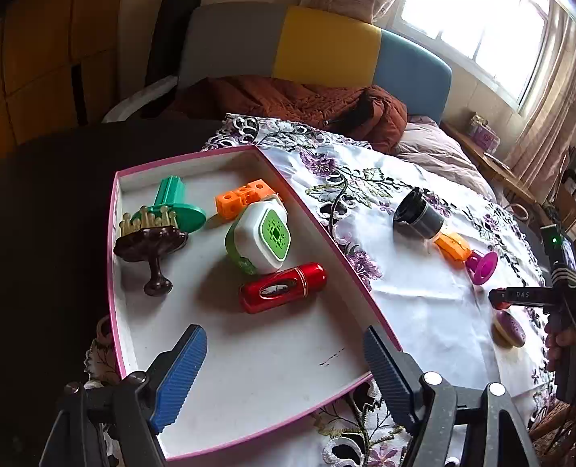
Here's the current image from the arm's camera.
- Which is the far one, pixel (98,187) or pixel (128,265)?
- Pixel (98,187).
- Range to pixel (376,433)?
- 14 cm.
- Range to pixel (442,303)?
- 24 cm.
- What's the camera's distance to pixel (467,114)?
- 110 cm.
